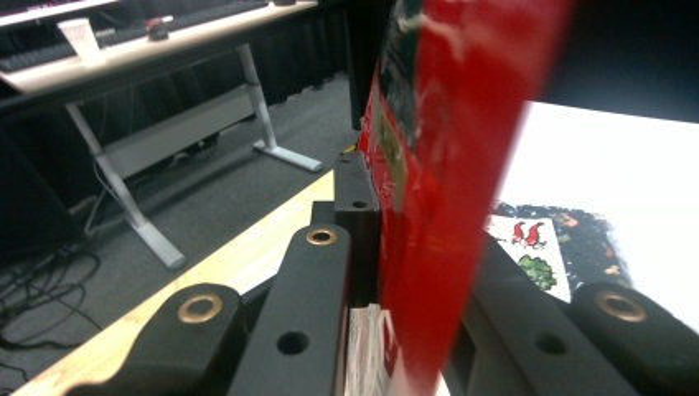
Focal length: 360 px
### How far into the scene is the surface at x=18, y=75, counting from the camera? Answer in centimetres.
92.9 cm

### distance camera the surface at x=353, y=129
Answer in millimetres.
2115 mm

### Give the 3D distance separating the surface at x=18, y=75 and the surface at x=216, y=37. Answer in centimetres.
51.4 cm

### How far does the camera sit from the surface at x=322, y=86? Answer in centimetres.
285.5 cm

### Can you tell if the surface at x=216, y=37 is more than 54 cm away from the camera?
yes

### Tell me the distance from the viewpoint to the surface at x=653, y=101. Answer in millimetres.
530 mm

